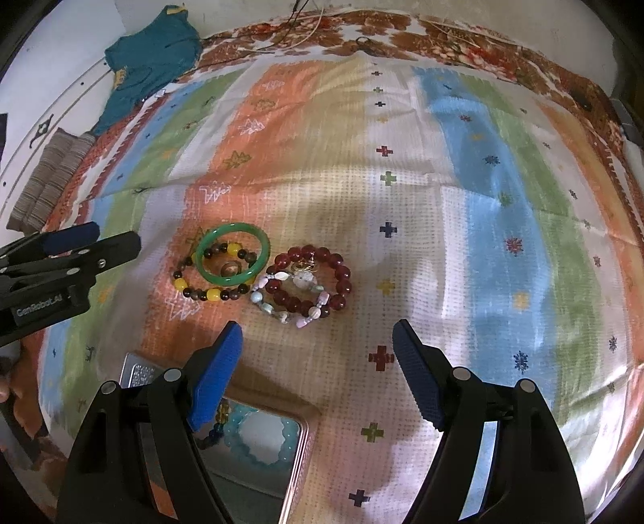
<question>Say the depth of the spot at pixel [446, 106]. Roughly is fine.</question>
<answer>Looks like 30 centimeters.</answer>
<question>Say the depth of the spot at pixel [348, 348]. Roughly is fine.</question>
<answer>Looks like 18 centimeters.</answer>
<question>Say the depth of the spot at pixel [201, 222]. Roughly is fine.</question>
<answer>Looks like 25 centimeters.</answer>
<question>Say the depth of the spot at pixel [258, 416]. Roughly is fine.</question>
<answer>Looks like 16 centimeters.</answer>
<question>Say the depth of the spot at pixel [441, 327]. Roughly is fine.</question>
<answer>Looks like 18 centimeters.</answer>
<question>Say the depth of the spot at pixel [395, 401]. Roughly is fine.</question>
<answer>Looks like 16 centimeters.</answer>
